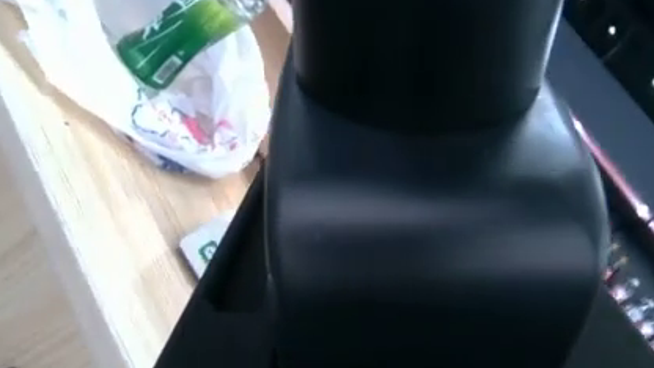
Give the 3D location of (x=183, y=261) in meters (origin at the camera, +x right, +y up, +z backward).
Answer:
(-0.123, -0.067, -0.447)

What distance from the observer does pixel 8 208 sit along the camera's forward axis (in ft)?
1.254

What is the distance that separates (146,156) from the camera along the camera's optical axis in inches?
19.95

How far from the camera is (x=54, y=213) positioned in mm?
356

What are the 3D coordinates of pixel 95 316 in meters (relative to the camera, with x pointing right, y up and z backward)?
(-0.147, -0.084, -0.331)

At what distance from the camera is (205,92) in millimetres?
653

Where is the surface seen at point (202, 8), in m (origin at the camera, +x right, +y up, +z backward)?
(-0.122, 0.171, -0.503)

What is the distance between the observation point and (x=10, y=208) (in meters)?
0.381

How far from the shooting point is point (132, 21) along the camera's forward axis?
1.856ft

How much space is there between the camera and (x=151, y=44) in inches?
20.58

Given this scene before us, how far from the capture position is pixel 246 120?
2.076ft

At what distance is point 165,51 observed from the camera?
0.525 metres
